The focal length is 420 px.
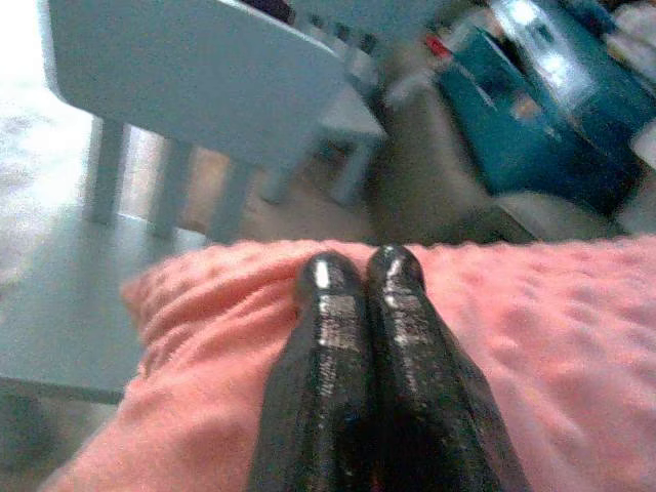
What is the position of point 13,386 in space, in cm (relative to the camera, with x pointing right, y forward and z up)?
(-37.2, 48.4, -16.8)

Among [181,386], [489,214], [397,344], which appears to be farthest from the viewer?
[489,214]

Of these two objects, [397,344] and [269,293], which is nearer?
[397,344]

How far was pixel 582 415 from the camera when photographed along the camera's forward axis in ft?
0.330

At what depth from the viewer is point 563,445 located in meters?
0.093

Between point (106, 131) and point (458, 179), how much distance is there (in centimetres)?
68.3

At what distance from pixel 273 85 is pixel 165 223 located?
0.282 meters

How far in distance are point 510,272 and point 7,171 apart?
118.6cm

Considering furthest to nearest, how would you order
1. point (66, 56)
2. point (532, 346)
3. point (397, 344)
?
1. point (66, 56)
2. point (532, 346)
3. point (397, 344)

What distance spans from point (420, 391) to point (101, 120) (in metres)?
0.635

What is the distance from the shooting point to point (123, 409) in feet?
0.324

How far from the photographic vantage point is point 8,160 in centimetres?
100.1

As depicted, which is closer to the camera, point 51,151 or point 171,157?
point 171,157

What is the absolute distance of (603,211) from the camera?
0.828 m

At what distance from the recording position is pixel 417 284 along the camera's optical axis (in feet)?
0.283

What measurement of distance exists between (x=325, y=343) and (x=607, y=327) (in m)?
0.100

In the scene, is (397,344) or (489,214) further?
(489,214)

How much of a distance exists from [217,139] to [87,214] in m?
0.246

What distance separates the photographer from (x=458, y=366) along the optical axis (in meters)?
0.065

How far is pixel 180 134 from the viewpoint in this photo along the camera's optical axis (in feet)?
1.923

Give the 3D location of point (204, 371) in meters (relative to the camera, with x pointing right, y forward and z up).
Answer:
(-0.029, 0.095, -0.029)

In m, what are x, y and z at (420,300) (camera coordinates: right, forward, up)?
(0.016, 0.077, -0.011)

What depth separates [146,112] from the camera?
0.563 metres
